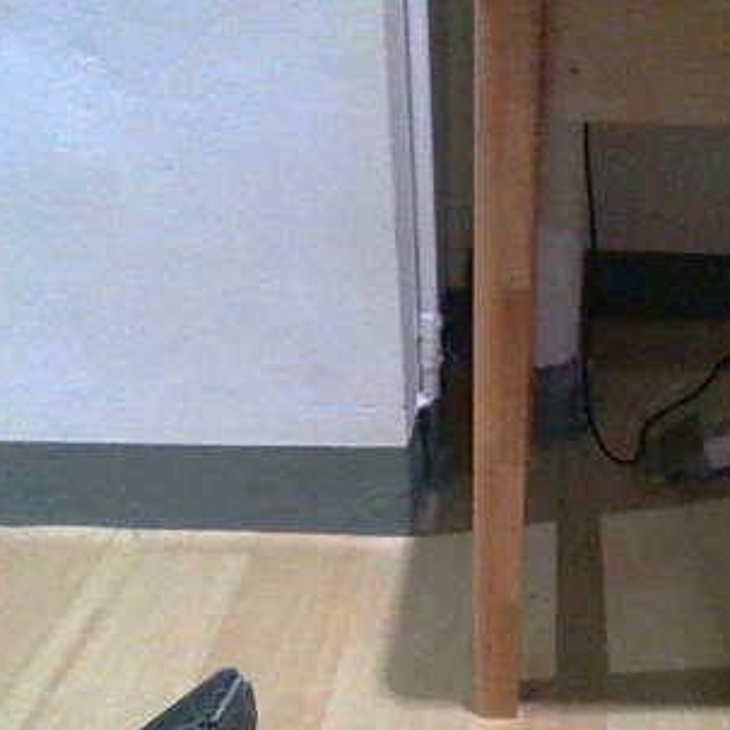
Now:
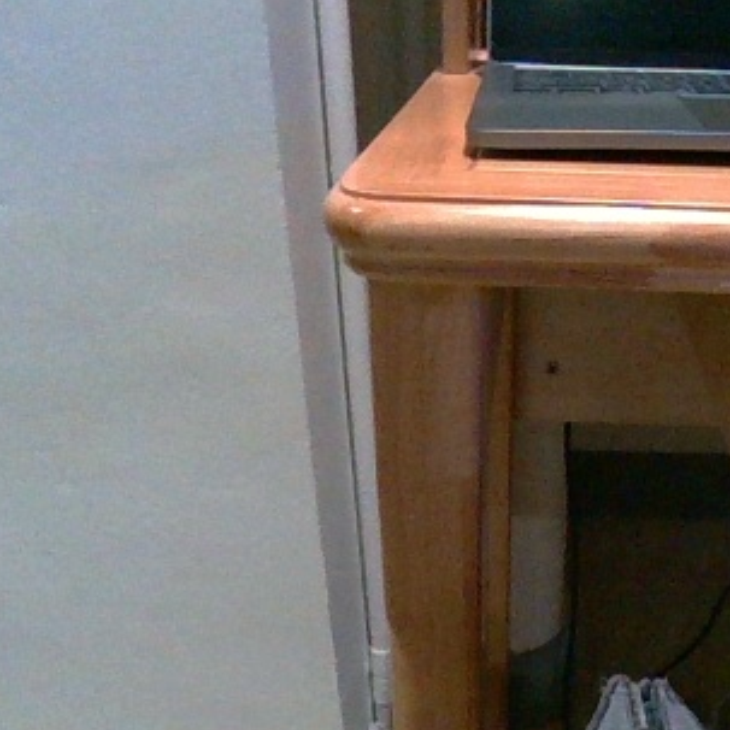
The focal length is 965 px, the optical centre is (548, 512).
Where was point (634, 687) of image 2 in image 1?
on the gripper
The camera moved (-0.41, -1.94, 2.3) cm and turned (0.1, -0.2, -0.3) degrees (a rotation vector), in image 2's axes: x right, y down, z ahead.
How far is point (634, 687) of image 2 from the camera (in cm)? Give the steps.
Same point in image 1: it moves with the camera, so can't triangulate
Depth ≈ 9.8 cm
